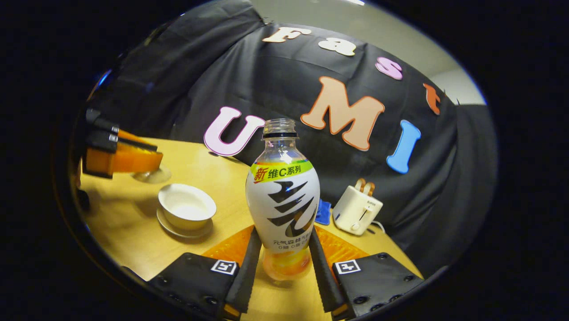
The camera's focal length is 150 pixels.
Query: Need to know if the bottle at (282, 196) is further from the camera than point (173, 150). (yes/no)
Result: no
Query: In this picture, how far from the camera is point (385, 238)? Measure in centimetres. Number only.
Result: 42.5
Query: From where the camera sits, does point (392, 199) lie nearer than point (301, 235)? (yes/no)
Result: no
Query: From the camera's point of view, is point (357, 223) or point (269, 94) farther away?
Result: point (269, 94)
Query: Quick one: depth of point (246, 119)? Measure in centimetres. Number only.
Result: 69.8
